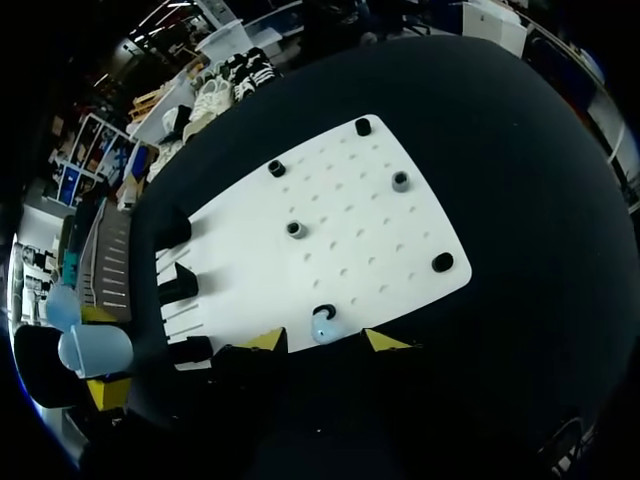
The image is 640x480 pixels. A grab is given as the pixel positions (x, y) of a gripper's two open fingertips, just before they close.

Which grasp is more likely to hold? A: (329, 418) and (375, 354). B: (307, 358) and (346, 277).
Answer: B

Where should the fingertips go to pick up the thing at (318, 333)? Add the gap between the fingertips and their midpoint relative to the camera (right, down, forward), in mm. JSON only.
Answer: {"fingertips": [[308, 335], [352, 305]], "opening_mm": 35, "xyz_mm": [3, 44, 126]}

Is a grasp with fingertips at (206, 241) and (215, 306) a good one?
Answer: No

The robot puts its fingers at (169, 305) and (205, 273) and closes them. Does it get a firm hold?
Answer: Yes

